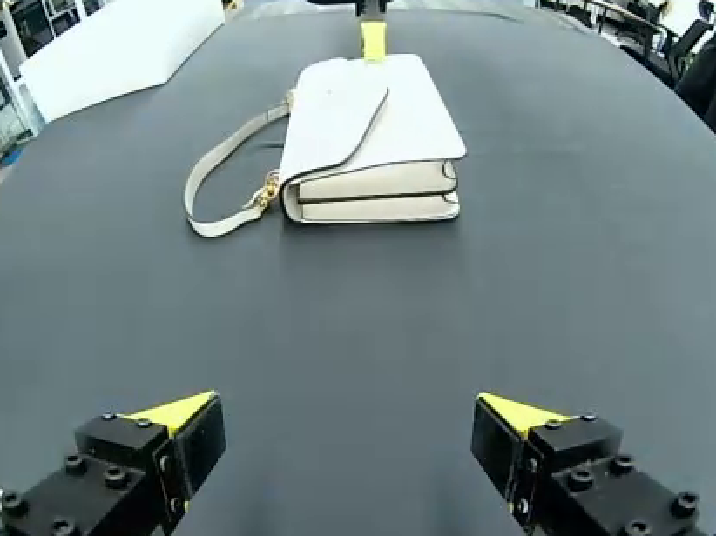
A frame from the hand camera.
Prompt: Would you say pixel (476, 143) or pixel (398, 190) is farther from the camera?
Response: Pixel (476, 143)

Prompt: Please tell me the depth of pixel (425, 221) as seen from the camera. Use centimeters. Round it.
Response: 29 cm

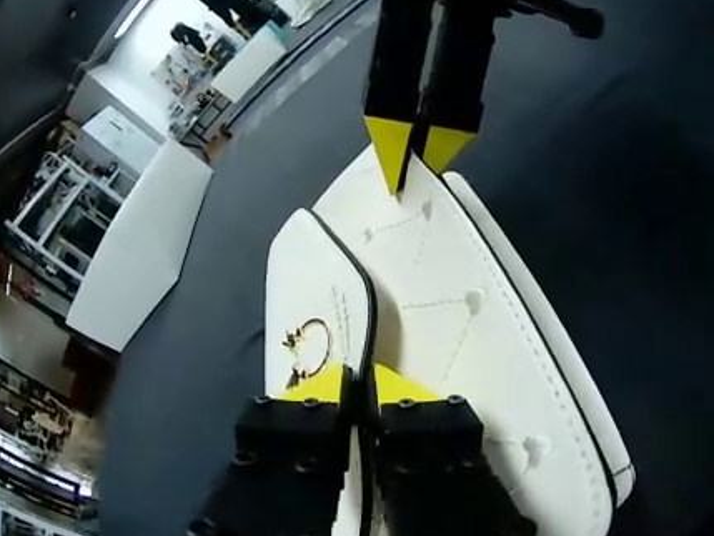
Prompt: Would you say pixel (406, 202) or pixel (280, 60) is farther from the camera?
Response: Pixel (280, 60)

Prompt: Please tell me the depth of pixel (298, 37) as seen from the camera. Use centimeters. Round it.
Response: 133 cm

